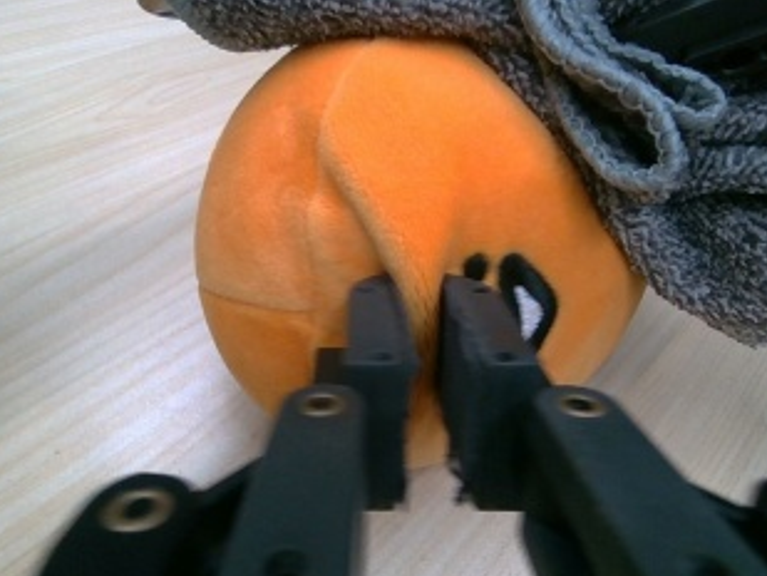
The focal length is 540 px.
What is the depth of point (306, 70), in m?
0.10
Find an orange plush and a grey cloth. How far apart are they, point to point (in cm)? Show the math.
Orange plush: pixel (393, 170), depth ≈ 9.2 cm
Grey cloth: pixel (733, 172), depth ≈ 11.8 cm
Gap in the image plane ≈ 7.7 cm
Depth gap = 11.8 − 9.2 = 2.6 cm
Total distance = √(gap in the image plane² + depth gap²) = √(7.7² + 2.6²) = 8.1 cm
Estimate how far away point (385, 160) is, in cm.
9.2
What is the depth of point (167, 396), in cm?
17.0
